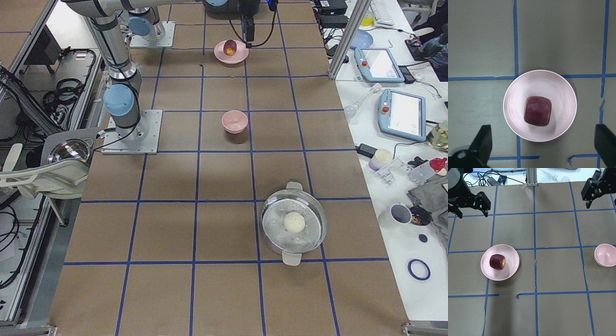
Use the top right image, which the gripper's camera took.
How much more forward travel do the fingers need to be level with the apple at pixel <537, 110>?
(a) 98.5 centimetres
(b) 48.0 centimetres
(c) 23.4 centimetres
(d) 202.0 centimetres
(c) 23.4 centimetres
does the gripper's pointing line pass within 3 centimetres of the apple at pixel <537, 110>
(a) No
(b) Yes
(a) No
